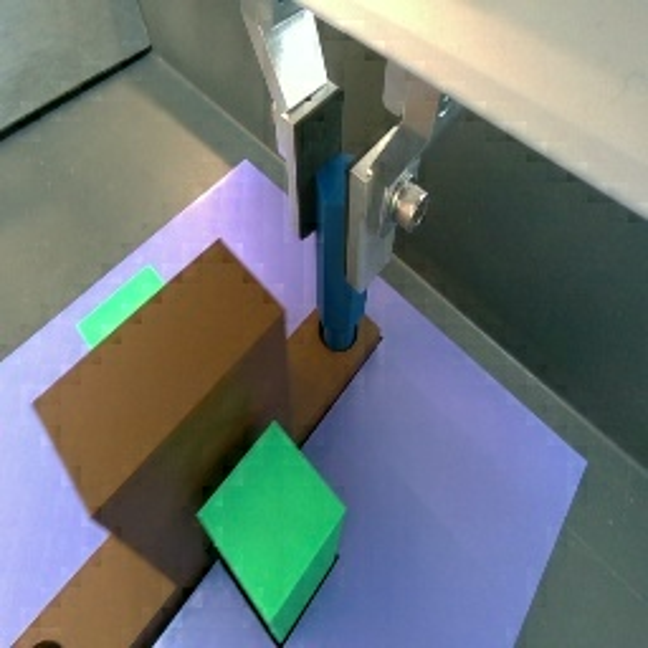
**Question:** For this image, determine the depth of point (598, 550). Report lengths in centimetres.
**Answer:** 21.1 cm

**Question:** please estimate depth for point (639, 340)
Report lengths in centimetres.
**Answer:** 21.2 cm

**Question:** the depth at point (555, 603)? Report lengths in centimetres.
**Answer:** 19.9 cm

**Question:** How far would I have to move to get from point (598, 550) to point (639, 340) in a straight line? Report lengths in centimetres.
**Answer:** 8.8 cm

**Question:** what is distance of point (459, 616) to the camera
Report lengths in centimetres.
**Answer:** 14.8 cm

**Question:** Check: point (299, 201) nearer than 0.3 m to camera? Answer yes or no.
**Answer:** yes

